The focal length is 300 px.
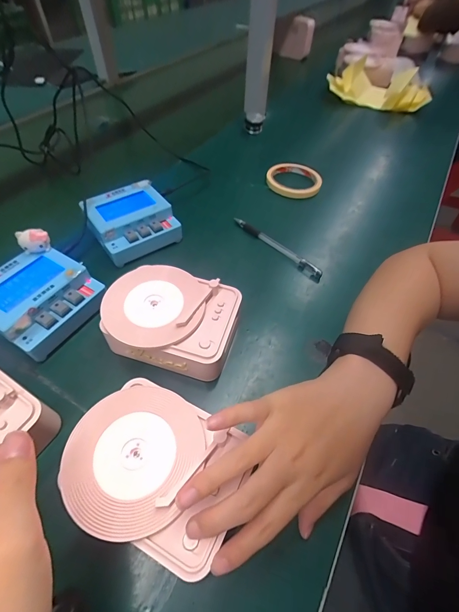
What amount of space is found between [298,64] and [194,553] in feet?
4.233

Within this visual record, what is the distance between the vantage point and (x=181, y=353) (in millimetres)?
280

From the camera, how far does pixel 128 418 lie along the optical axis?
0.236m

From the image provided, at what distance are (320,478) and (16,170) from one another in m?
0.623

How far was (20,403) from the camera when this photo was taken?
246 millimetres

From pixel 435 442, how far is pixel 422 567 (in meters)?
0.155

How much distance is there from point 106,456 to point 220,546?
0.325 feet

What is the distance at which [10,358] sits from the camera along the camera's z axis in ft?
1.030

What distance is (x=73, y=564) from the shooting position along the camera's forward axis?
21.6cm

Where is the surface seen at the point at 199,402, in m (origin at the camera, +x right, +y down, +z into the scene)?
(-0.030, 0.097, 0.301)

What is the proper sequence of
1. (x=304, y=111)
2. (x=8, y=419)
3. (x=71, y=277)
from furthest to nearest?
(x=304, y=111), (x=71, y=277), (x=8, y=419)

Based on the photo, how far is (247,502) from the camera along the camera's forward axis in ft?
0.606

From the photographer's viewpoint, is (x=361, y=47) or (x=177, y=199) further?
(x=361, y=47)

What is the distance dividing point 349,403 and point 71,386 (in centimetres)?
25.9

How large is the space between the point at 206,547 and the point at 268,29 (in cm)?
75.1

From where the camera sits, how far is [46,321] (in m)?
0.306

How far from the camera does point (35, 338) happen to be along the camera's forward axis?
29.7 centimetres

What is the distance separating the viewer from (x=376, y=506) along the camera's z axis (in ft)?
1.089

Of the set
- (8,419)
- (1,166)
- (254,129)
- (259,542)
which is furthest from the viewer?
(254,129)

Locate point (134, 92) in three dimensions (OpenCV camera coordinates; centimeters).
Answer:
(-26.7, -59.7, 84.0)

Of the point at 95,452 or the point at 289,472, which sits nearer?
the point at 289,472

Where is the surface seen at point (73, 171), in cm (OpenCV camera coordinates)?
(-27.5, -23.8, 53.1)
